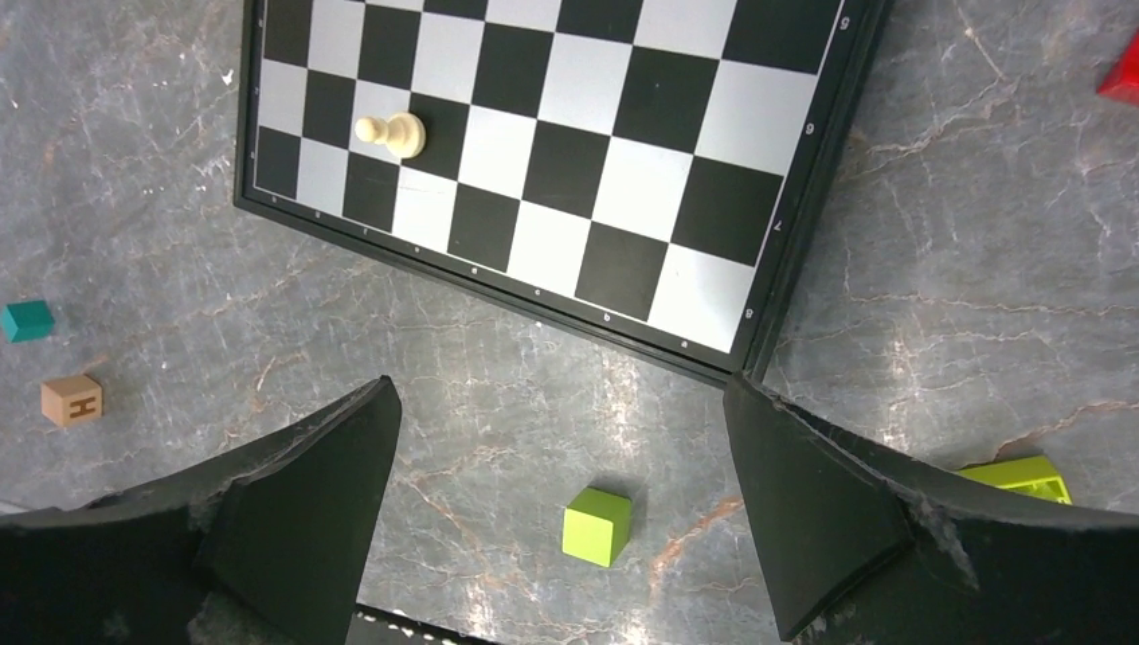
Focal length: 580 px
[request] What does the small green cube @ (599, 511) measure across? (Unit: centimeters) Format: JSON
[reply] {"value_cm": 3.2}
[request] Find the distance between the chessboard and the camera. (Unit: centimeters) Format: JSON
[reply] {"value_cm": 24.4}
